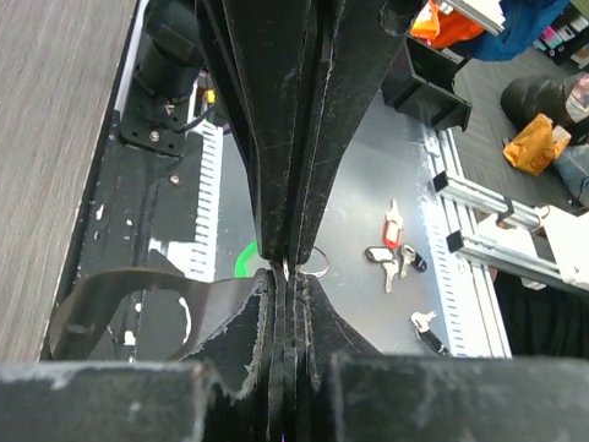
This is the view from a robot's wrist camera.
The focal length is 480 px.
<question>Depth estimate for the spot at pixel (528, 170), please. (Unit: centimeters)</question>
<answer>296.8</answer>
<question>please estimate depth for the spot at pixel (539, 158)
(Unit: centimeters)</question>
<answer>290.5</answer>
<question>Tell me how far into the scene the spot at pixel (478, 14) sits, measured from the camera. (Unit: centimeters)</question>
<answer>127.8</answer>
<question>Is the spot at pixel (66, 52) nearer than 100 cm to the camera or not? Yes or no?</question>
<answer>Yes</answer>
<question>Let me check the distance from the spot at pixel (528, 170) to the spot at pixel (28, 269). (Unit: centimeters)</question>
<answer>309.0</answer>
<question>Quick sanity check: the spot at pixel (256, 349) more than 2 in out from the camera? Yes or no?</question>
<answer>Yes</answer>
